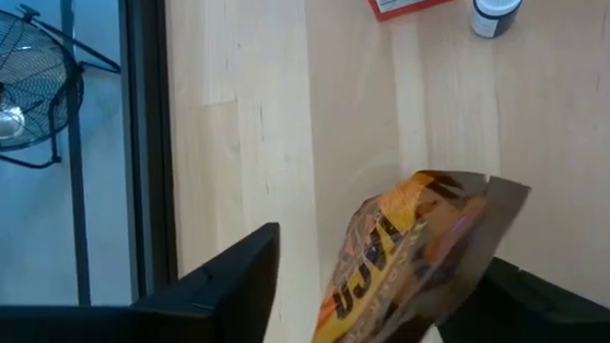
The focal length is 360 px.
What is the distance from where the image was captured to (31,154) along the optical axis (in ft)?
4.91

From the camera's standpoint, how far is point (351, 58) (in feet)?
0.62

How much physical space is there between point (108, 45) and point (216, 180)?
58.64 inches

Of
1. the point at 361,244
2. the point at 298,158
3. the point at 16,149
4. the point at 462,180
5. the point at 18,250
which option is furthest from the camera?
the point at 18,250

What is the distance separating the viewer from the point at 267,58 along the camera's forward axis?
20.7 centimetres

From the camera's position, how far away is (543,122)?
6.09 inches

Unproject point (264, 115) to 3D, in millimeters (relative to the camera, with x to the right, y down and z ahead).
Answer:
(-24, -33, 207)

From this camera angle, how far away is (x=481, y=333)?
0.07 m

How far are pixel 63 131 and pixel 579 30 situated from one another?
1.76m

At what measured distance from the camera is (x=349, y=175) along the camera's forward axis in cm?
18.8

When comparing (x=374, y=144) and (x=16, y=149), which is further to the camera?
(x=16, y=149)

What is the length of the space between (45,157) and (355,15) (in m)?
1.72

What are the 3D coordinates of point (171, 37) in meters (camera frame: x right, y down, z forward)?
(-0.087, -0.087, 0.234)

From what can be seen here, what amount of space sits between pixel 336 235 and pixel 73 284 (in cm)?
166.7

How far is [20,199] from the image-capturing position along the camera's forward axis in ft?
5.29

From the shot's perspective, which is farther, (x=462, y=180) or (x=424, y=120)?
(x=424, y=120)

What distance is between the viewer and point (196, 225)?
224mm

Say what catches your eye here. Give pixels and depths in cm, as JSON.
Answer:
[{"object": "orange crinkled snack bag", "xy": [415, 267], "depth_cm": 7.4}]
